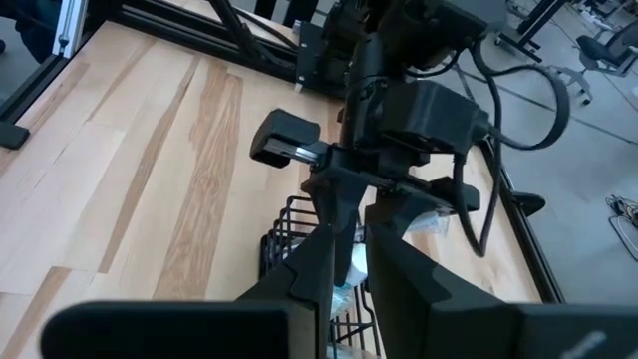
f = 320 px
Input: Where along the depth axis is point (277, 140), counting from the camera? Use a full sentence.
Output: Point (277, 140) appears at a camera distance of 20.9 cm.
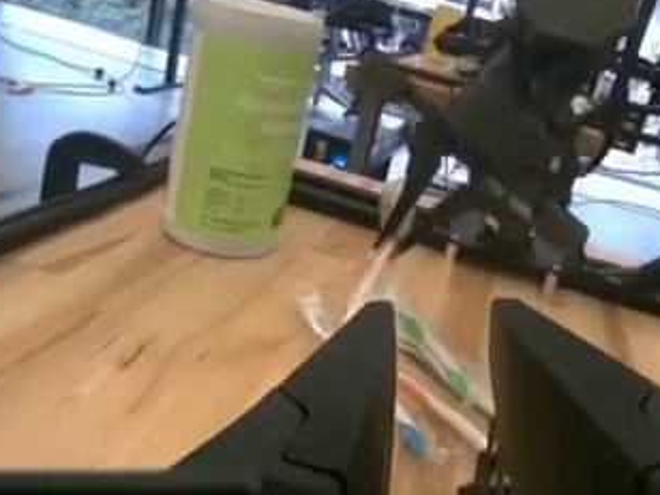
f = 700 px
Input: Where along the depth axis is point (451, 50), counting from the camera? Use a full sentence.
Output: Point (451, 50) appears at a camera distance of 202.9 cm.
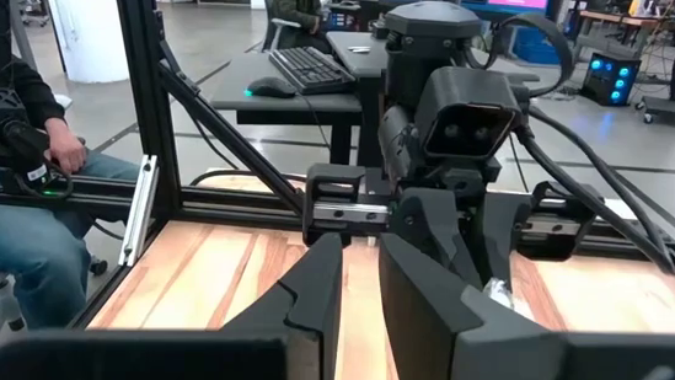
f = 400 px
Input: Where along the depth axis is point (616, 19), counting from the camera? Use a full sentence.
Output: Point (616, 19) appears at a camera distance of 444.8 cm.
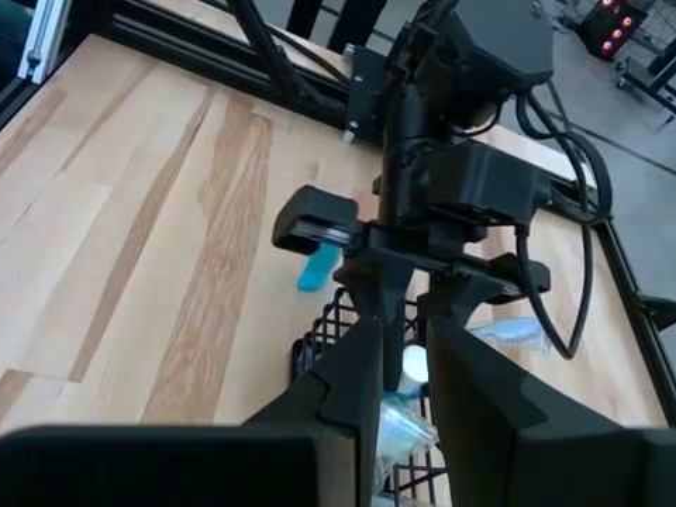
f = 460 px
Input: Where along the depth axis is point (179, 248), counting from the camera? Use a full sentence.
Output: Point (179, 248) appears at a camera distance of 39.8 cm.
